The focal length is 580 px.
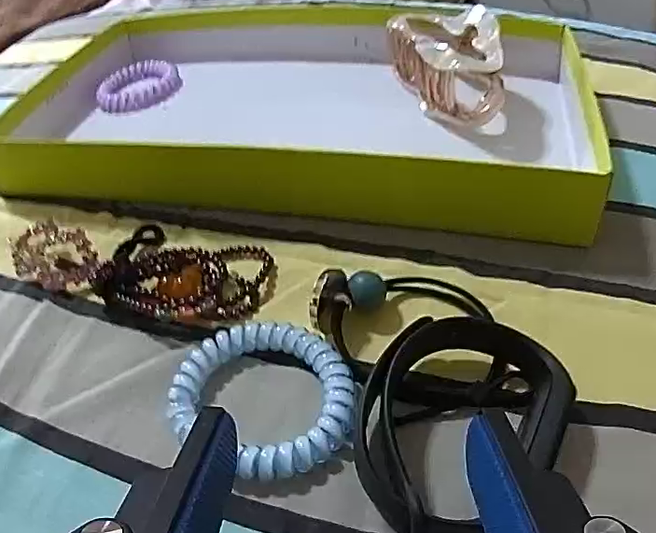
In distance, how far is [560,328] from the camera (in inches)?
6.76

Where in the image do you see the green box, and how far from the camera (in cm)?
[295,184], 20.9 cm

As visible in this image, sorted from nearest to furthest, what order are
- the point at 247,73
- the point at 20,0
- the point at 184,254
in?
the point at 184,254 < the point at 247,73 < the point at 20,0

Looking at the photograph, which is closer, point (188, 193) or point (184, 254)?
point (184, 254)

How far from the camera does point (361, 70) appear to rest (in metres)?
0.31

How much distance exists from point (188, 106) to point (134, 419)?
18.6cm

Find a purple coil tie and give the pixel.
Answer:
(138,85)

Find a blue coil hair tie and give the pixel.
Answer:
(262,399)

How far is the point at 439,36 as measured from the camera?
26.9 centimetres

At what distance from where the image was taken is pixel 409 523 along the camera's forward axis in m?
0.13

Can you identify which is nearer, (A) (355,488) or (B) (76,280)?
(A) (355,488)

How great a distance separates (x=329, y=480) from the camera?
5.65 inches

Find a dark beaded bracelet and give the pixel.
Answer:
(191, 277)

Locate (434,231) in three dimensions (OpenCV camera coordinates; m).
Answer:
(0.039, -0.013, 0.209)

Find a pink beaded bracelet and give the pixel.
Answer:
(52, 249)

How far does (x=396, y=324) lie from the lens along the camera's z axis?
0.18 metres

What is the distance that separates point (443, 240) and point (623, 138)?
12.3 centimetres

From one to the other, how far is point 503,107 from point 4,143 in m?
0.24

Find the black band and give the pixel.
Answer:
[464,416]

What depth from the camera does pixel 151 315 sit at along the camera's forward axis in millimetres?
186

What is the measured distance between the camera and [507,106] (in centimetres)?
27.1

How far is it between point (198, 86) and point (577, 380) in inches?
9.93

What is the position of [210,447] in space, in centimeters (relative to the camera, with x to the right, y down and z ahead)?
(-2.2, 3.4, 10.2)
